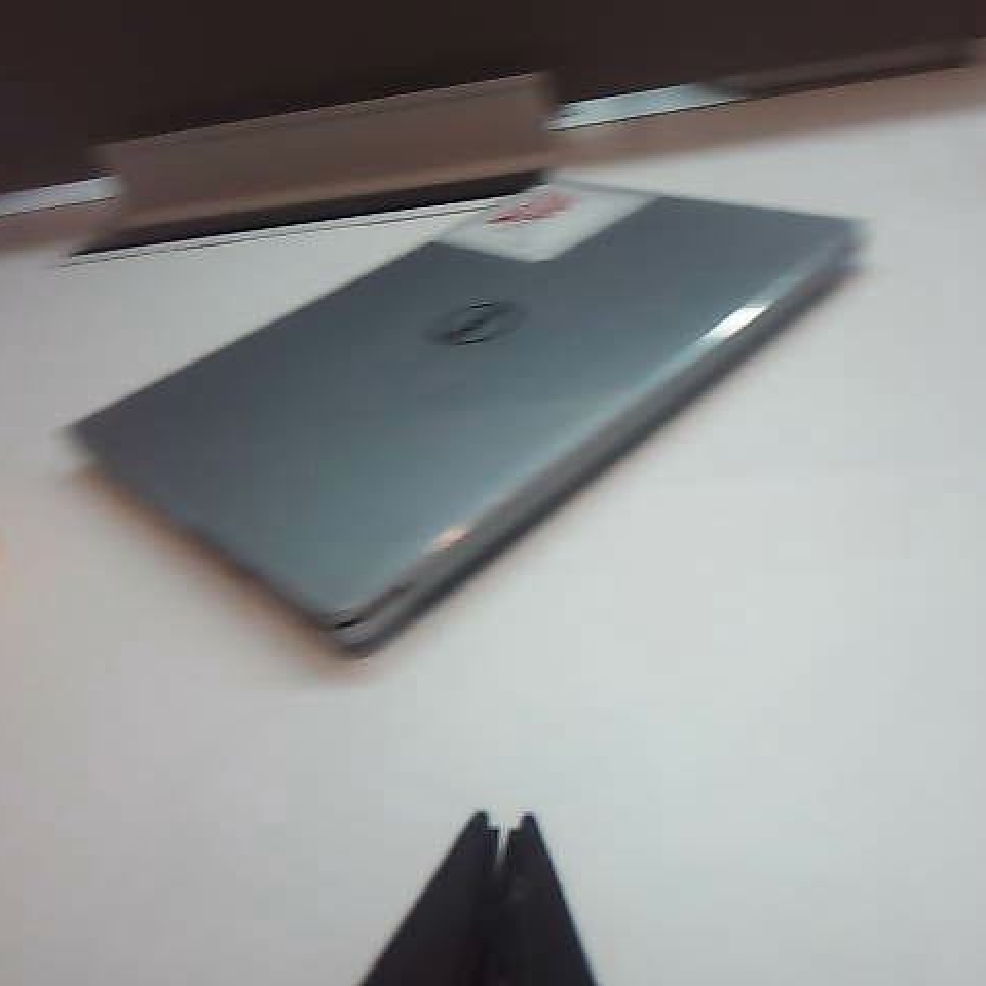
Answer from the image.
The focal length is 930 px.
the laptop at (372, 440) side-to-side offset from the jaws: left: 8 centimetres
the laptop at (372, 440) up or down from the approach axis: down
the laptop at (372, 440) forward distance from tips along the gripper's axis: 26 centimetres
